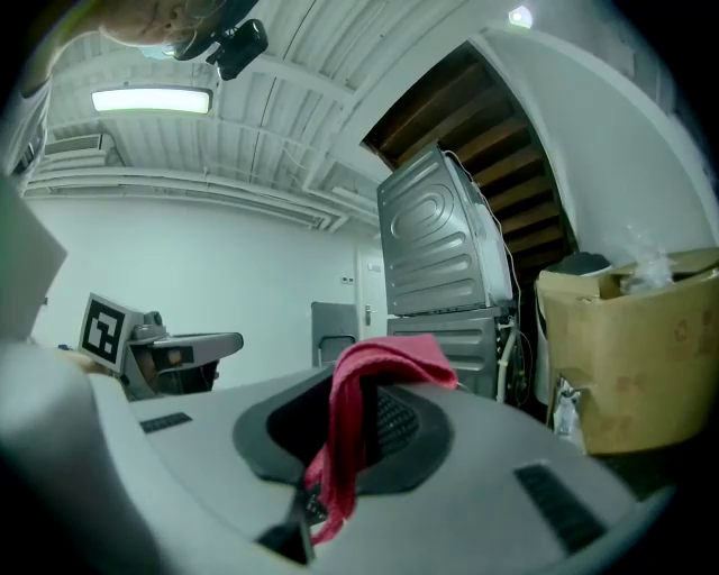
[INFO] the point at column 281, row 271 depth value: 206.3 centimeters
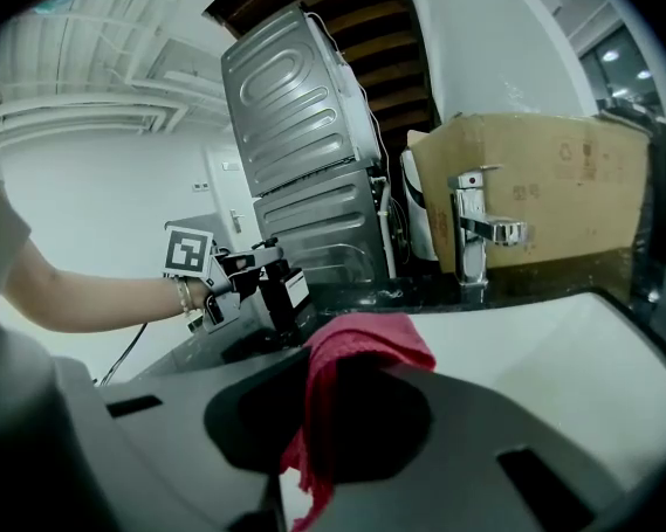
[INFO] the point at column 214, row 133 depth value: 185.0 centimeters
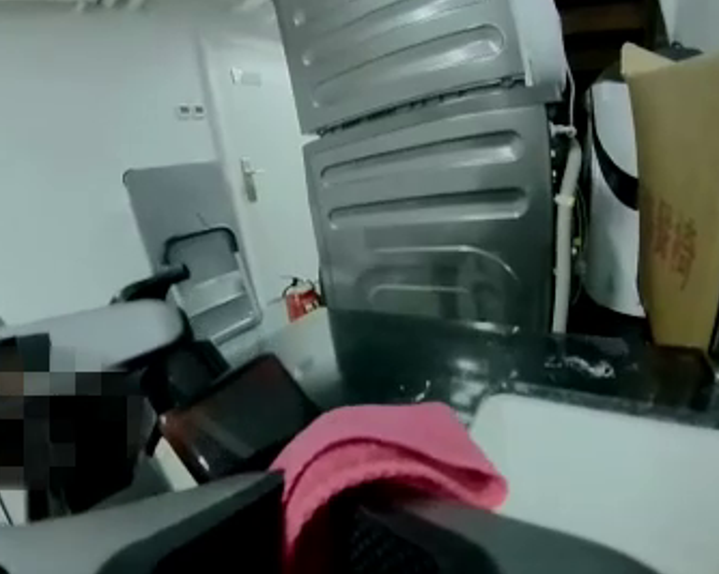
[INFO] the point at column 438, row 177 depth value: 58.8 centimeters
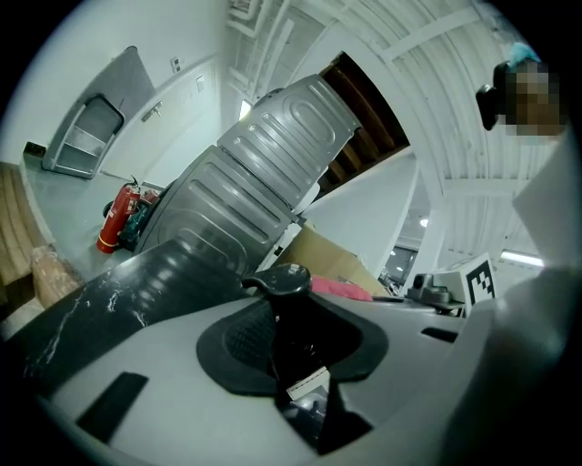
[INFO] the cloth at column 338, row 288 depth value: 14.3 centimeters
